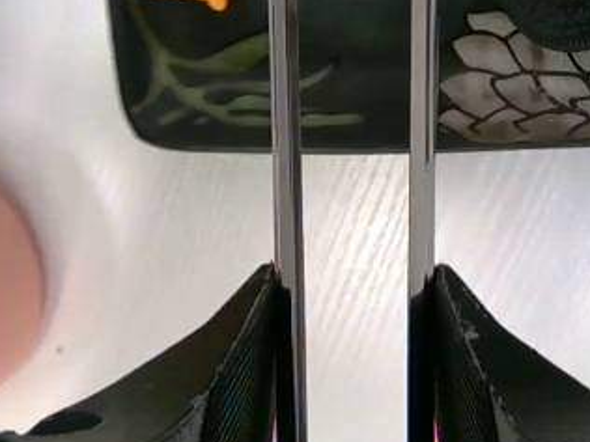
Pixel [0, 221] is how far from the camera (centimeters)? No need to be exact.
From where the picture was taken, pixel [0, 221] is about 30 cm away.

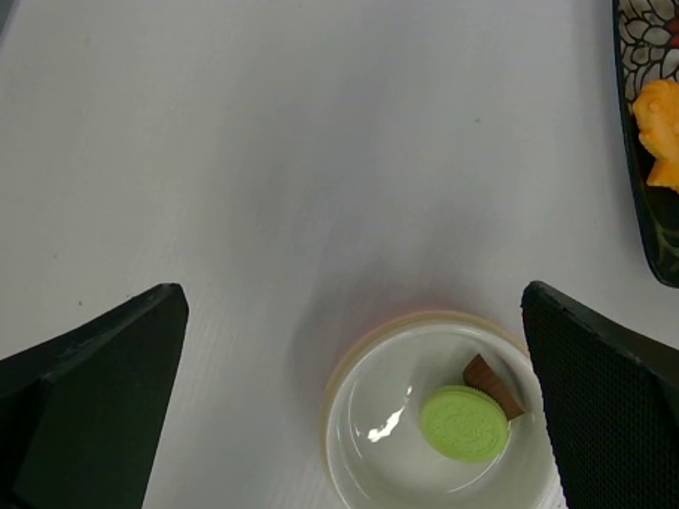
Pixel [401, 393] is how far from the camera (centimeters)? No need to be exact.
From where the picture was taken, pixel [401, 393] is about 31 cm away.

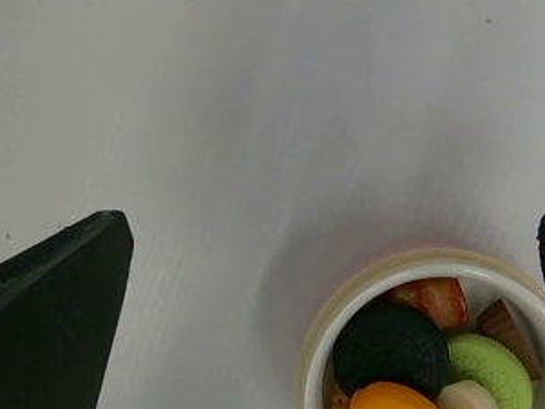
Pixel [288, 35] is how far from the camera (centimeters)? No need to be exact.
From where the picture was taken, pixel [288, 35] is about 33 cm away.

